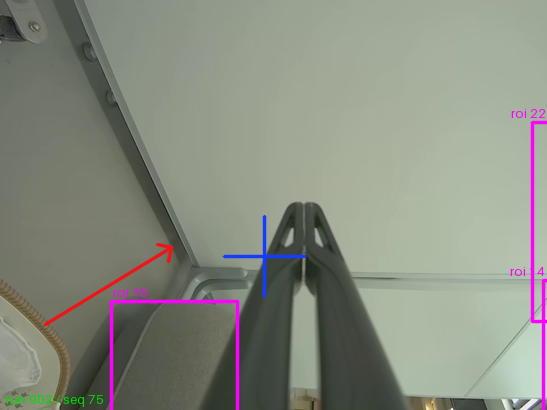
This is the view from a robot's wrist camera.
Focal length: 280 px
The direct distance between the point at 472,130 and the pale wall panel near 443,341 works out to 802 millimeters.
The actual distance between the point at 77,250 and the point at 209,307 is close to 310 millimeters.
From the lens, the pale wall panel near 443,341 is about 938 millimeters away.
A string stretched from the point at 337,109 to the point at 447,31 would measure 213 millimeters.
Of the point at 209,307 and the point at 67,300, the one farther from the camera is the point at 209,307.
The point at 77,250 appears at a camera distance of 581 millimeters.
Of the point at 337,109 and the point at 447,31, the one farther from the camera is the point at 337,109.
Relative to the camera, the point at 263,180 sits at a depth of 666 millimeters.
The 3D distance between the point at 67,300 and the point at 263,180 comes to 461 millimeters.
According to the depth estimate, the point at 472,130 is 492 millimeters from the camera.
